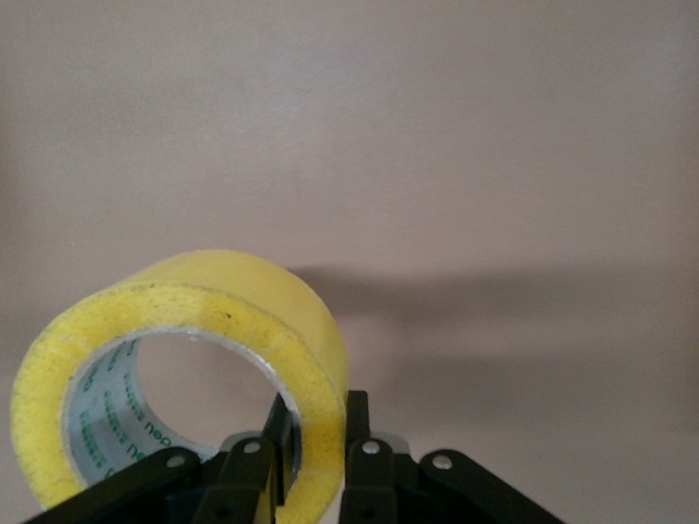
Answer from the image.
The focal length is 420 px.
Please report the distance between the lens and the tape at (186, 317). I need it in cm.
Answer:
Somewhere near 12.4 cm.
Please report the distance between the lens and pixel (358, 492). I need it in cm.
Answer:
Somewhere near 9.3 cm.
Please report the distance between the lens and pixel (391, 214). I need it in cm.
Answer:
Somewhere near 26.5 cm.
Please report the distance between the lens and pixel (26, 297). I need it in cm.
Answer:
Somewhere near 29.4 cm.
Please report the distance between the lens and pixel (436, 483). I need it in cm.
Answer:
Somewhere near 10.4 cm.
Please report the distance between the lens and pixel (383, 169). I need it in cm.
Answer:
Somewhere near 26.2 cm.
